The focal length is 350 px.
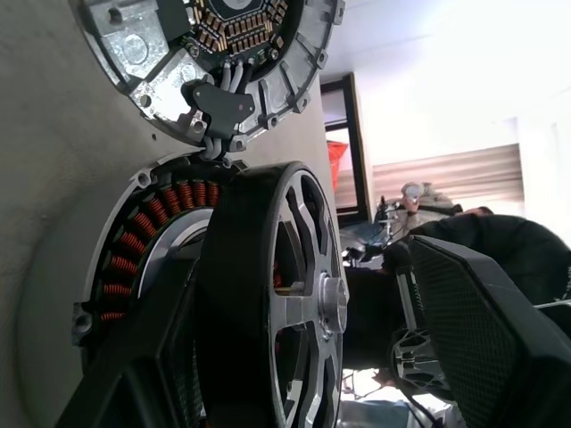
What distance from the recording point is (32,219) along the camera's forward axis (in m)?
0.086

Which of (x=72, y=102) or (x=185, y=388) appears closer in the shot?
(x=185, y=388)

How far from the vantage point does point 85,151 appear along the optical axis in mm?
103

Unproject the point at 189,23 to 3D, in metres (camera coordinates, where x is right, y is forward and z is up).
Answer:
(-0.024, 0.087, 0.048)

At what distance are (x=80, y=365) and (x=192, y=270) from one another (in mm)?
32

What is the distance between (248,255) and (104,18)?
58 millimetres

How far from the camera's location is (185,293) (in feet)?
0.233

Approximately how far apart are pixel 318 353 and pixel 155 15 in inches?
3.80

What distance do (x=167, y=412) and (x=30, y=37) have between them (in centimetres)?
9.6

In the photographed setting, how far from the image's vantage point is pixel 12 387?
7.8 cm

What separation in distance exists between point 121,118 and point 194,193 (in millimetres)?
40

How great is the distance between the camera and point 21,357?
0.079 meters

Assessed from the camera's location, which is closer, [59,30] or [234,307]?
[234,307]

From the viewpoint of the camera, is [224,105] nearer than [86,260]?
No

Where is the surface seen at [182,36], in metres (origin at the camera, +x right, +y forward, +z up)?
(-0.026, 0.088, 0.045)

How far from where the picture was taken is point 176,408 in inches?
2.43

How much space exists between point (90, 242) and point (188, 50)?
0.178ft

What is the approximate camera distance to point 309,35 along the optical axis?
0.118 m

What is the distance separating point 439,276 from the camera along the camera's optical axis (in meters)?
0.085

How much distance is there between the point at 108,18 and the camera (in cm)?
7.3

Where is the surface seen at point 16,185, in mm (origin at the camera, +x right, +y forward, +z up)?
(-64, 82, 7)
